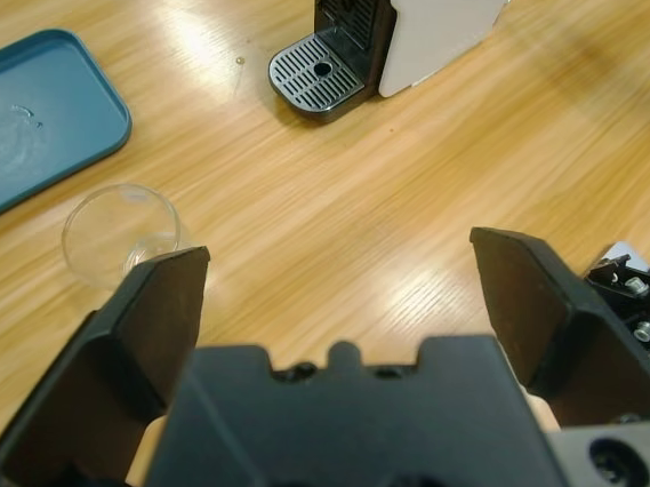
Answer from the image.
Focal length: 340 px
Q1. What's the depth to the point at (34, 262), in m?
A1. The point at (34, 262) sits about 0.295 m away.

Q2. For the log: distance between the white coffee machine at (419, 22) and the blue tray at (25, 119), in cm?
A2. Estimated: 38.3 cm.

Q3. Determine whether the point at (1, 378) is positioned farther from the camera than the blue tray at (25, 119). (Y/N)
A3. N.

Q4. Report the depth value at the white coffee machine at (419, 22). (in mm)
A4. The camera is 315 mm from the white coffee machine at (419, 22).

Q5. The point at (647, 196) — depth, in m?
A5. Close to 0.372 m.

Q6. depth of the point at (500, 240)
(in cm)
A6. Somewhere near 10.1 cm.

